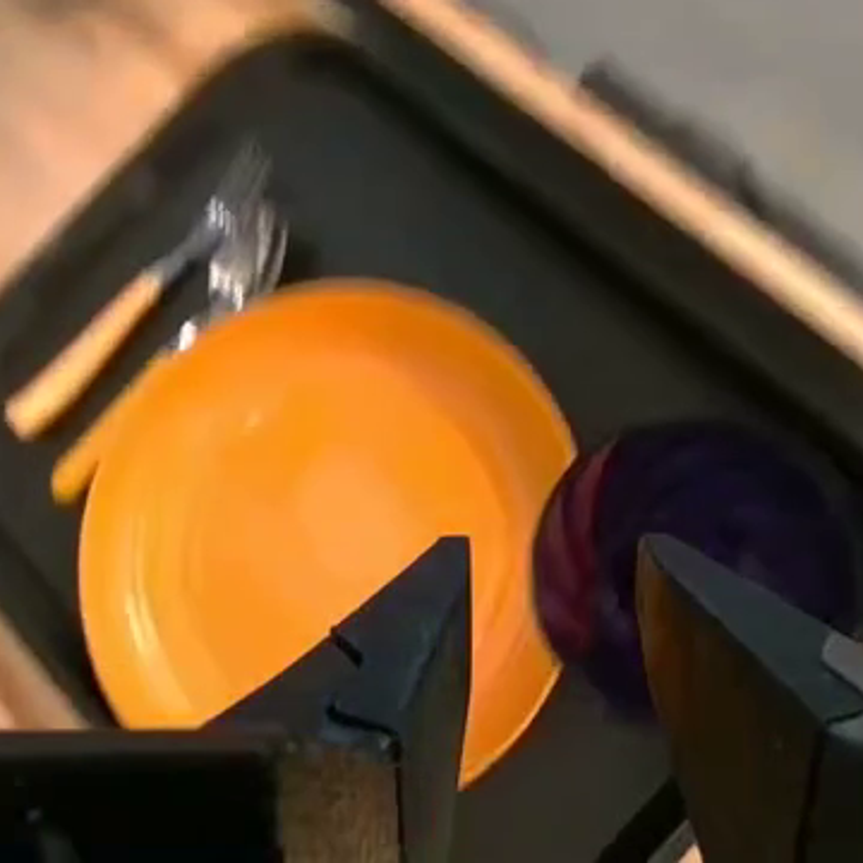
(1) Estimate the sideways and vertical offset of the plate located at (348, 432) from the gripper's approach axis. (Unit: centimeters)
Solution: To line the gripper up with the plate located at (348, 432) in its own frame, it should move 8.5 centimeters to the left and 8.7 centimeters down.
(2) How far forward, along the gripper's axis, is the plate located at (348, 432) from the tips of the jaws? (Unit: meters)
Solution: The approach depth from the fingertips to the plate located at (348, 432) is about 0.285 meters.
